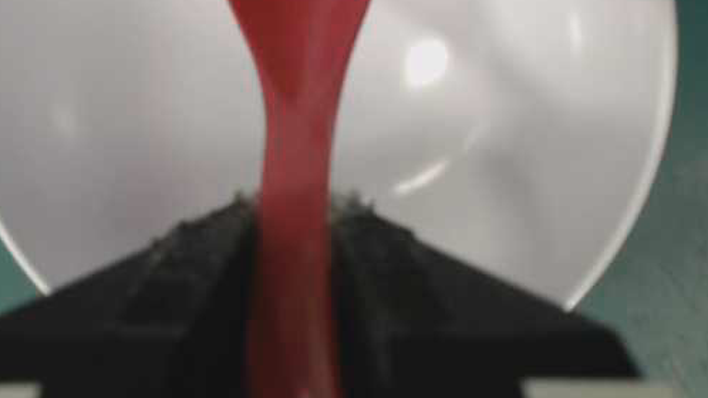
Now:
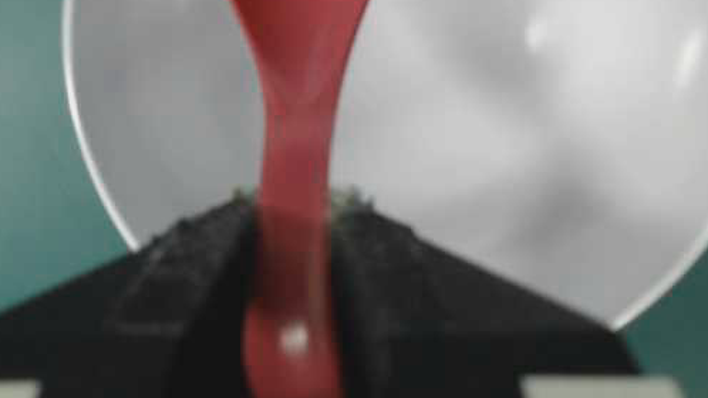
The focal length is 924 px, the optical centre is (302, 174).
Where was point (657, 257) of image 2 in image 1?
[576, 282]
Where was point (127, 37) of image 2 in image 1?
[43, 29]
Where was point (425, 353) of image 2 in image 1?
on the gripper
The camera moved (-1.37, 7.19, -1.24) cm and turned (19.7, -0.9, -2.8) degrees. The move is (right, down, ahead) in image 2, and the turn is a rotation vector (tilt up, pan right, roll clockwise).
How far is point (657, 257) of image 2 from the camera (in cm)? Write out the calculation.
Same point in image 1: (576, 282)
Lens distortion: small
Without the rotation = (576, 282) rotated by (-19.7, 0.9, 2.8) degrees = (609, 650)
Disparity in y = 650 - 257 = 393 px
Pixels from centre = 650 - 174 = 476 px
Depth = (focal length * move down - pixels from centre * move ahead) / disparity = (924 * 7.19 - 476 * (-1.24)) / 393 = (6643.56 - (-590.24)) / 393 = 7233.8 / 393 = 18.4 cm
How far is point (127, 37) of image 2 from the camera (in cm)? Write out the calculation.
Same point in image 1: (43, 29)
Lens distortion: small
Without the rotation = (43, 29) rotated by (-19.7, 0.9, 2.8) degrees = (57, 337)
Disparity in y = 337 - 37 = 300 px
Pixels from centre = 337 - 174 = 163 px
Depth = (focal length * move down - pixels from centre * move ahead) / disparity = (924 * 7.19 - 163 * (-1.24)) / 300 = (6643.56 - (-202.12)) / 300 = 6845.68 / 300 = 22.8 cm
